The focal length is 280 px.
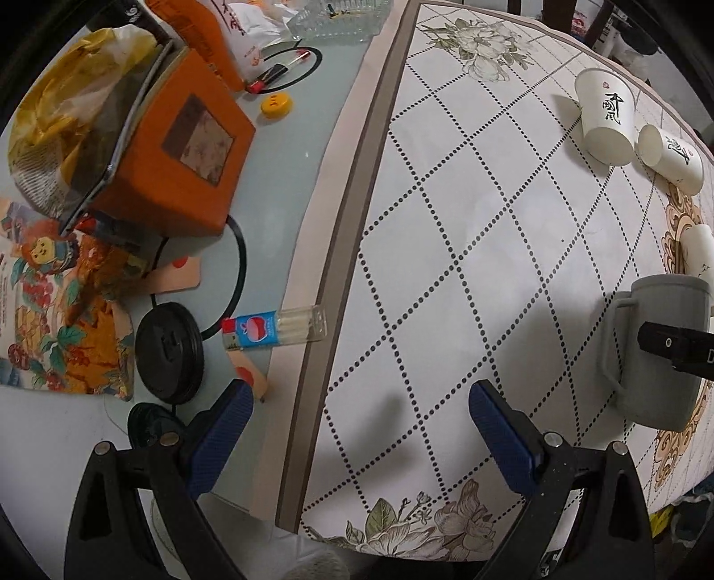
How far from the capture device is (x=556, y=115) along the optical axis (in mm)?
171

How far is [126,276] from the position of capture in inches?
7.61

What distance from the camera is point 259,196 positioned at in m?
0.209

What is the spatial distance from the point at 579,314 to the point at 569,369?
4.1 centimetres

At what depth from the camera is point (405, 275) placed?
7.02 inches

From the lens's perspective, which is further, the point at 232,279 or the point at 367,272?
the point at 232,279

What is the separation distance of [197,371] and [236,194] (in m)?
0.156

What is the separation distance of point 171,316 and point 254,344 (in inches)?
3.51

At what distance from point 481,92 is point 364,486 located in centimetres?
35.2

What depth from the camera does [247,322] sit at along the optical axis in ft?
0.602

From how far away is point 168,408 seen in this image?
0.660ft

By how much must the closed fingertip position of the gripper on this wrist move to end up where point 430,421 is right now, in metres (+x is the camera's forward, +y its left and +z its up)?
(0.035, -0.047, -0.044)

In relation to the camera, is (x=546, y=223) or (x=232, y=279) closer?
(x=546, y=223)

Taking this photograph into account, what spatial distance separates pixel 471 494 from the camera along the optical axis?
15.3 centimetres

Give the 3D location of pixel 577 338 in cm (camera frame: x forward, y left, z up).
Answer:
(15.4, -16.1, -2.7)

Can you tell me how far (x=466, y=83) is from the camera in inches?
7.38

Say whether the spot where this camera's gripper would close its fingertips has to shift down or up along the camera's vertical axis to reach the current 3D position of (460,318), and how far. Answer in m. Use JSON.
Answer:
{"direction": "up", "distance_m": 0.024}

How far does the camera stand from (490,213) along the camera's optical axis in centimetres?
17.4

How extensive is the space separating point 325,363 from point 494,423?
0.119 m

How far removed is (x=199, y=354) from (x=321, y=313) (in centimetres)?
11.2

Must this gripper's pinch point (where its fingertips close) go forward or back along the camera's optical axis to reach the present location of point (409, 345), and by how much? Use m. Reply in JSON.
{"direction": "forward", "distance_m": 0.043}

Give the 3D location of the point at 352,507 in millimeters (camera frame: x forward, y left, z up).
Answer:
(165, 5, -154)

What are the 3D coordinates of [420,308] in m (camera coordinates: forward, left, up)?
(0.175, -0.039, -0.003)

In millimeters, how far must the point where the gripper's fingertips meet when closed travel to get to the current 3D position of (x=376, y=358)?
47

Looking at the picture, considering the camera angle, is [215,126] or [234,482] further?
[234,482]
